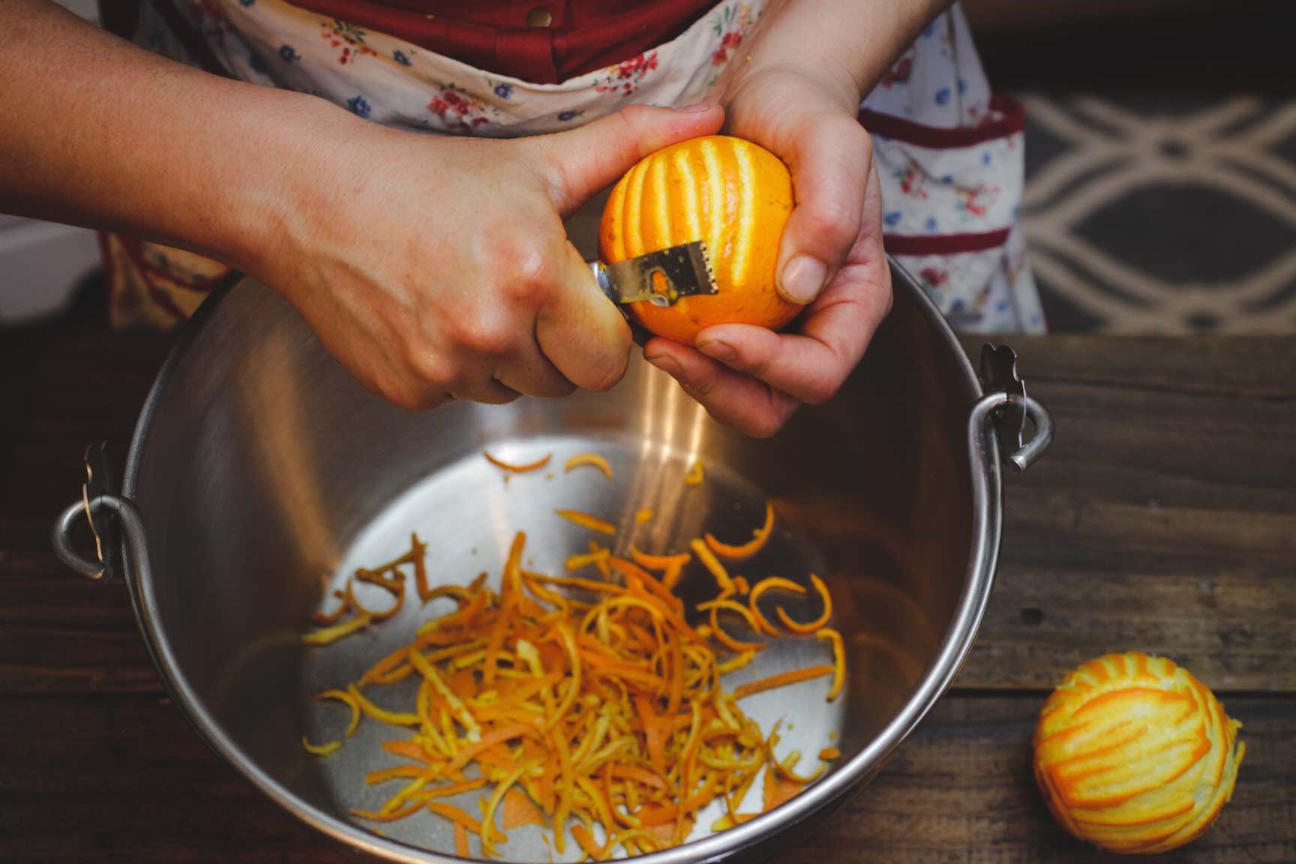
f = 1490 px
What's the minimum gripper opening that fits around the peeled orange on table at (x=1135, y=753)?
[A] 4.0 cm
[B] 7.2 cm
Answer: B
